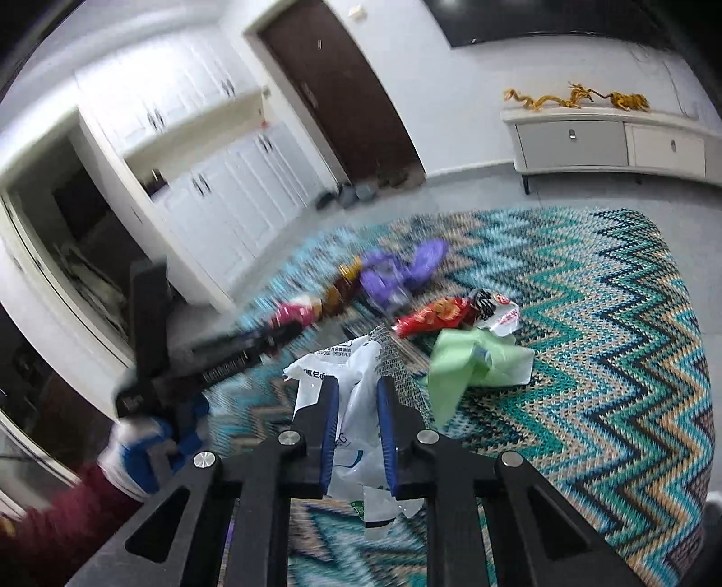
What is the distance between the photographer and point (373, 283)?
0.262 meters

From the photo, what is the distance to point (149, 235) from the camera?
1451mm

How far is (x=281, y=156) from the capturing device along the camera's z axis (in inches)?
81.18

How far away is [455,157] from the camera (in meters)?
1.409

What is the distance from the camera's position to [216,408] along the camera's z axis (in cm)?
29.6

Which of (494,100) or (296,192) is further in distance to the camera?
(296,192)

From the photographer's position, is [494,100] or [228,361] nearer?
[228,361]

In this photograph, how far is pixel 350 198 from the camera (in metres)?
2.038

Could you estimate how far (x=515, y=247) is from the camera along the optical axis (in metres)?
0.251

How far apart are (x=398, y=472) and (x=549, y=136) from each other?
4.636 feet

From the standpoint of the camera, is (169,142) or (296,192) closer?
(169,142)

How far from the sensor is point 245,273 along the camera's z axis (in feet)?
6.145

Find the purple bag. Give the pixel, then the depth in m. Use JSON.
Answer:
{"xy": [396, 271], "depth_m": 0.272}

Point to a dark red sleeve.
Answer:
(67, 519)

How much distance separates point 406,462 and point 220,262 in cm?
193.2

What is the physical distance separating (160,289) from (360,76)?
7.890 ft

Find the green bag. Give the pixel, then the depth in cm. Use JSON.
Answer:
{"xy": [473, 366], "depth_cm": 15.0}

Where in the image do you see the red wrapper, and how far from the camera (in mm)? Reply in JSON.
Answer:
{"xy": [432, 319], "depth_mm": 219}

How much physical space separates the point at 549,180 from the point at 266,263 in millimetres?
1979

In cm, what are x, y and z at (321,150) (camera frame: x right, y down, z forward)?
(-32.1, -151.3, 223.5)

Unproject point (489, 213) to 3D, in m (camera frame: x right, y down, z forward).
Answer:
(0.173, -0.131, 0.315)

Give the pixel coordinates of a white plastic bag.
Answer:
[356, 419]
